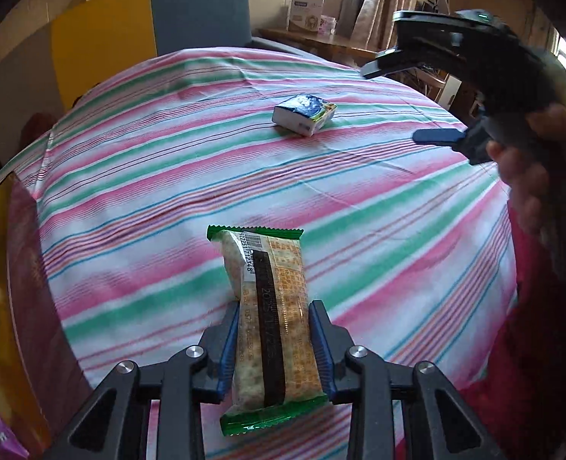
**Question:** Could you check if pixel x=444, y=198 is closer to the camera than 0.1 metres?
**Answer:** no

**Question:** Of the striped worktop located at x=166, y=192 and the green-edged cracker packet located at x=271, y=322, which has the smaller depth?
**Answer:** That would be the green-edged cracker packet.

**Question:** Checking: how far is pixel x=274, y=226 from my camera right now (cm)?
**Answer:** It's about 17.2 centimetres away.

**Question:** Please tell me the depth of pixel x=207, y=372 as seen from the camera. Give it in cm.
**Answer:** Approximately 6.6 centimetres.

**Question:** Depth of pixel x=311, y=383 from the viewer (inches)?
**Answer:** Somewhere near 3.5 inches.

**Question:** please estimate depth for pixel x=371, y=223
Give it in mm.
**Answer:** It's about 187 millimetres away.

